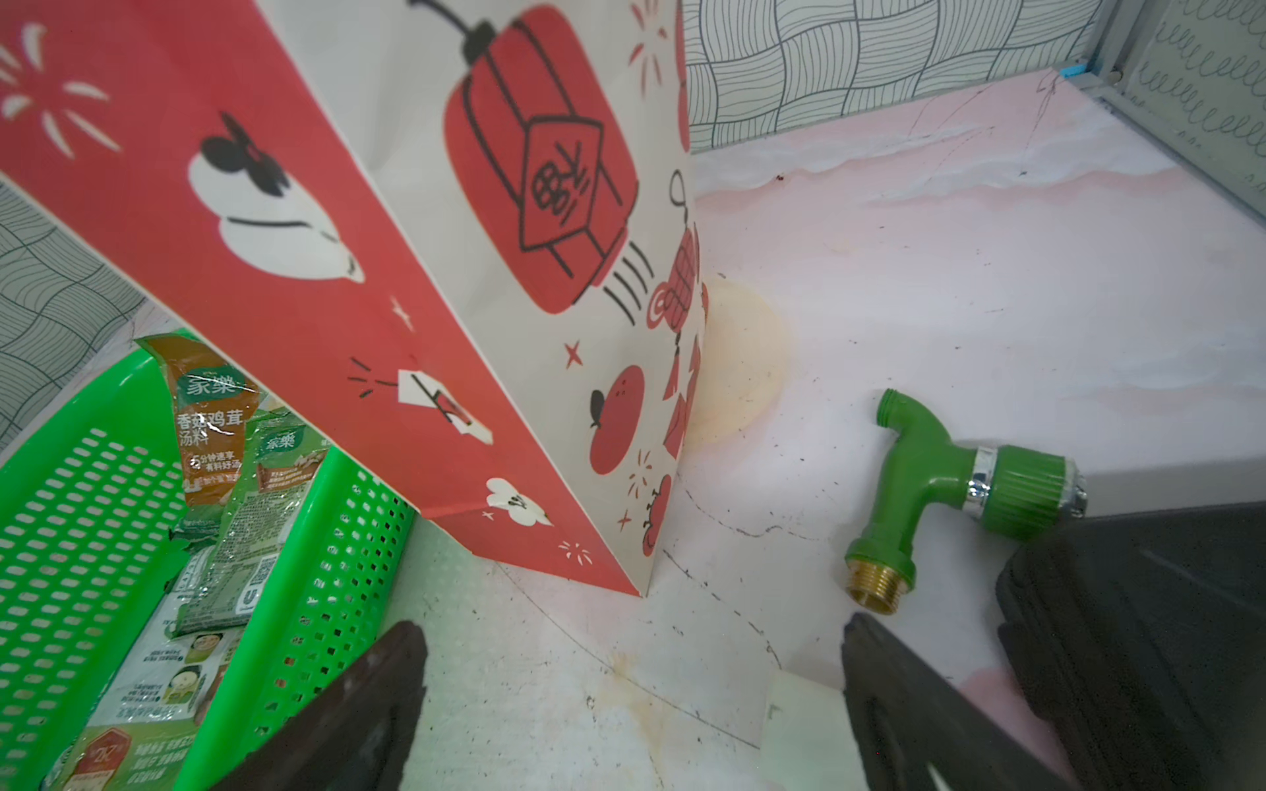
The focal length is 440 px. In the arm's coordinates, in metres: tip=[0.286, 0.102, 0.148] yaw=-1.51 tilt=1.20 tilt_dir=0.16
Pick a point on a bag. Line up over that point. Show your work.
Bag: at (393, 188)
Going straight down, the gripper lands at: (707, 724)
Error right in the picture ~ -0.023 m
Error up in the picture ~ 0.049 m
Picture right, in the arm's axes = (cos(yaw), sin(yaw)) = (cos(-1.51), sin(-1.51)) = (0.061, -0.998)
Picture up, in the arm's axes = (-sin(yaw), cos(yaw)) = (0.998, 0.061)
Move = error right * picture right + error up * picture up = -0.023 * (0.061, -0.998) + 0.049 * (0.998, 0.061) = (0.047, 0.026) m
New position = tip + move = (0.286, 0.102) + (0.047, 0.026) = (0.333, 0.128) m
Length of the move = sqrt(0.047**2 + 0.026**2) = 0.054 m
Lined up before the move (within 0.02 m)? 0.054 >= 0.02, so no
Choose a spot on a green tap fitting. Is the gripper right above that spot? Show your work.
Green tap fitting: at (1017, 487)
Going straight down, the gripper lands at: (707, 724)
Error right in the picture ~ 0.140 m
Error up in the picture ~ 0.068 m
Picture right, in the arm's axes = (cos(yaw), sin(yaw)) = (cos(-1.51), sin(-1.51)) = (0.061, -0.998)
Picture up, in the arm's axes = (-sin(yaw), cos(yaw)) = (0.998, 0.061)
Move = error right * picture right + error up * picture up = 0.140 * (0.061, -0.998) + 0.068 * (0.998, 0.061) = (0.076, -0.136) m
New position = tip + move = (0.286, 0.102) + (0.076, -0.136) = (0.362, -0.034) m
Length of the move = sqrt(0.076**2 + (-0.136)**2) = 0.156 m
Lined up (within 0.02 m)? 0.156 >= 0.02, so no
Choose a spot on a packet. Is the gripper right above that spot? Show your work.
Packet: at (287, 449)
Going straight down, the gripper lands at: (707, 724)
Error right in the picture ~ -0.272 m
Error up in the picture ~ 0.150 m
Picture right, in the arm's axes = (cos(yaw), sin(yaw)) = (cos(-1.51), sin(-1.51)) = (0.061, -0.998)
Picture up, in the arm's axes = (-sin(yaw), cos(yaw)) = (0.998, 0.061)
Move = error right * picture right + error up * picture up = -0.272 * (0.061, -0.998) + 0.150 * (0.998, 0.061) = (0.133, 0.281) m
New position = tip + move = (0.286, 0.102) + (0.133, 0.281) = (0.419, 0.383) m
Length of the move = sqrt(0.133**2 + 0.281**2) = 0.311 m
Lined up (within 0.02 m)? 0.311 >= 0.02, so no
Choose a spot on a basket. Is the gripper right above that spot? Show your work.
Basket: at (125, 470)
Going straight down, the gripper lands at: (707, 724)
Error right in the picture ~ -0.384 m
Error up in the picture ~ 0.138 m
Picture right, in the arm's axes = (cos(yaw), sin(yaw)) = (cos(-1.51), sin(-1.51)) = (0.061, -0.998)
Picture up, in the arm's axes = (-sin(yaw), cos(yaw)) = (0.998, 0.061)
Move = error right * picture right + error up * picture up = -0.384 * (0.061, -0.998) + 0.138 * (0.998, 0.061) = (0.114, 0.392) m
New position = tip + move = (0.286, 0.102) + (0.114, 0.392) = (0.400, 0.494) m
Length of the move = sqrt(0.114**2 + 0.392**2) = 0.408 m
Lined up (within 0.02 m)? 0.408 >= 0.02, so no
